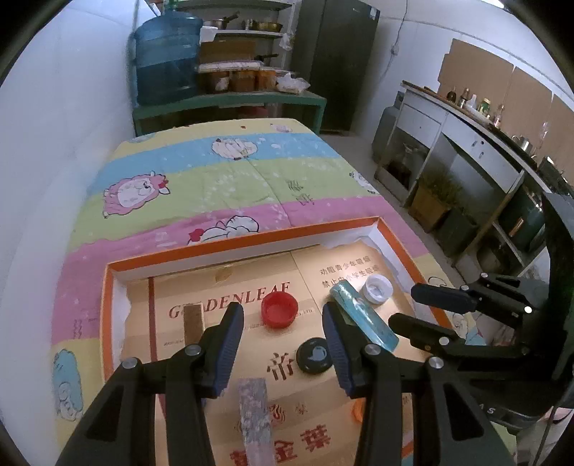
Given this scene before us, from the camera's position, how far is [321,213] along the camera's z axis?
0.934ft

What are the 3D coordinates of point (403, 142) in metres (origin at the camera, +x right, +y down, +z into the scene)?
(0.787, -0.713, 1.169)

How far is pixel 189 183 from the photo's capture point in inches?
11.55

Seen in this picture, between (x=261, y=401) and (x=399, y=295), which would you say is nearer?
(x=261, y=401)

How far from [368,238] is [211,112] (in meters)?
1.520

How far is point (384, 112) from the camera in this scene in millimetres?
1314

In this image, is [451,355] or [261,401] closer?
[451,355]

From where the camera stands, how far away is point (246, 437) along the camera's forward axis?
104mm

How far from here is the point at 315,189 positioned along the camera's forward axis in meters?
0.320

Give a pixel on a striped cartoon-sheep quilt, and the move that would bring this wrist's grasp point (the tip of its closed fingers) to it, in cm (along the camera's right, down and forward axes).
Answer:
(222, 179), offset (-9.1, -14.1, 17.7)

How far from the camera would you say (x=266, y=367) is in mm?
153

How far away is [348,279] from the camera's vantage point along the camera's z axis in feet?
0.720

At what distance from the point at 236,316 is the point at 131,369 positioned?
61 mm

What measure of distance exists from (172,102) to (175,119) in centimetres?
75.8

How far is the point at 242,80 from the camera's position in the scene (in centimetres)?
69.4

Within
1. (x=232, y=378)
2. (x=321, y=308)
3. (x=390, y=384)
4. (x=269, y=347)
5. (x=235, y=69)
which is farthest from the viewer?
(x=235, y=69)

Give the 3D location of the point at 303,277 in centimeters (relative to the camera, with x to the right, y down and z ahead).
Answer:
(1.9, 2.6, 21.4)

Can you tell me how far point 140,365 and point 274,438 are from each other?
0.392 feet
